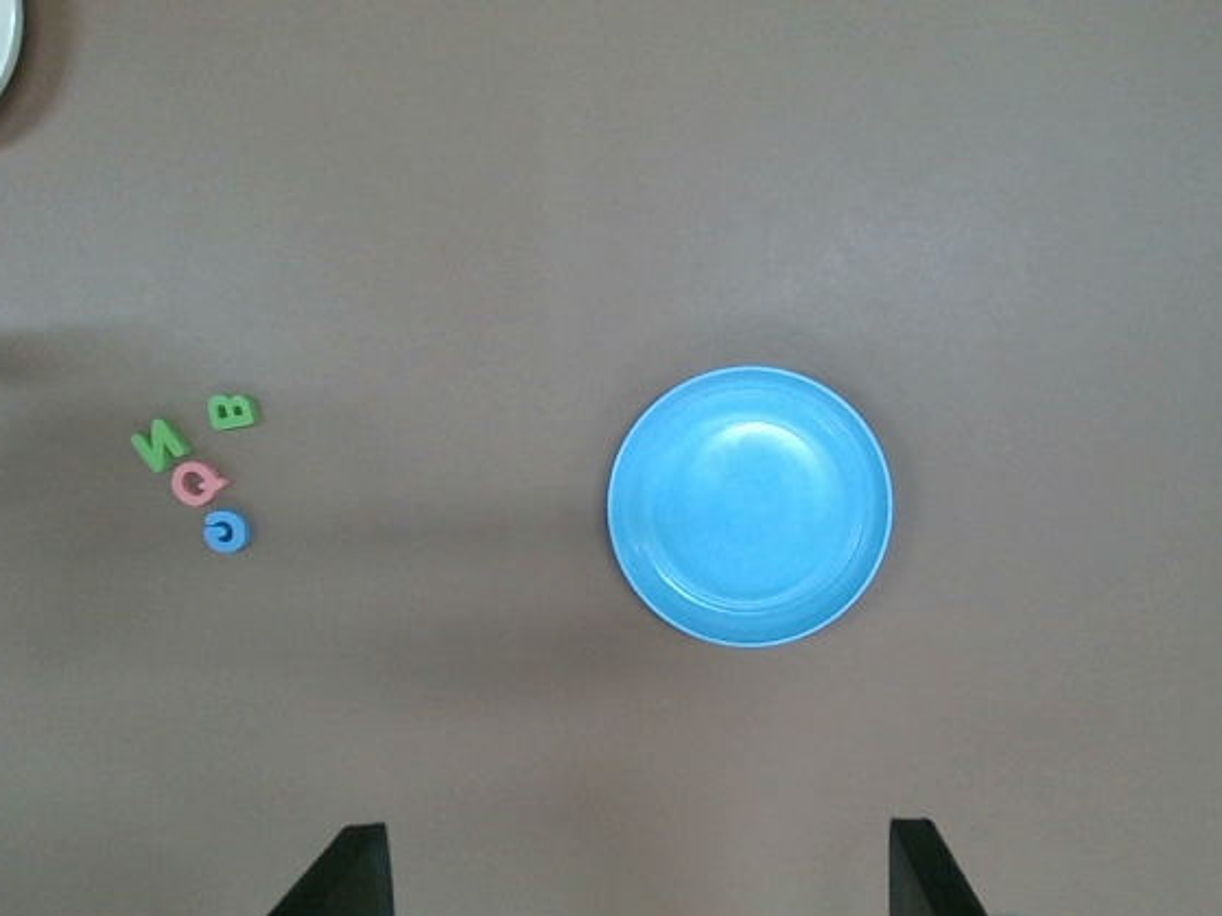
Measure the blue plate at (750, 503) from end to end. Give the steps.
Real span: about 19.7 cm
Edge pixels: (608, 507), (893, 507)
Apparent span = 893 - 608 = 285 px
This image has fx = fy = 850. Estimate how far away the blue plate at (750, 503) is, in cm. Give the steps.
Distance from the camera = focal length * real span / apparent span = 850 * 19.7 / 285 = 58.8 cm
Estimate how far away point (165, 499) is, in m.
0.63
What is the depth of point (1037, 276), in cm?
57.5
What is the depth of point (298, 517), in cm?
62.6
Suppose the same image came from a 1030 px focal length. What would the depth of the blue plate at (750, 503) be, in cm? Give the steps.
Distance from the camera = focal length * real span / apparent span = 1030 * 19.7 / 285 = 71.2 cm
